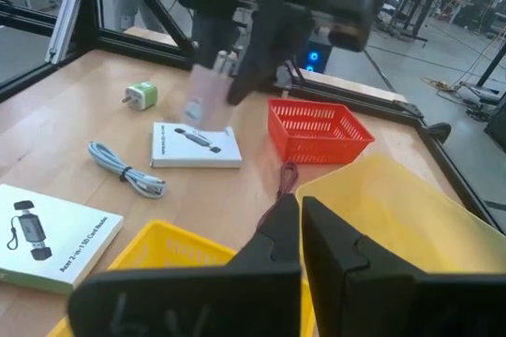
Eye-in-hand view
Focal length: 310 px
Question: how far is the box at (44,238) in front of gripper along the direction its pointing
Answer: Looks like 12.4 centimeters.

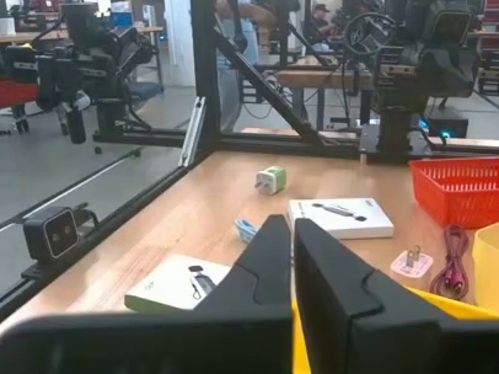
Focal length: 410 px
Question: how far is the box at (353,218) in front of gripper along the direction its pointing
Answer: Looks like 35.3 centimeters.

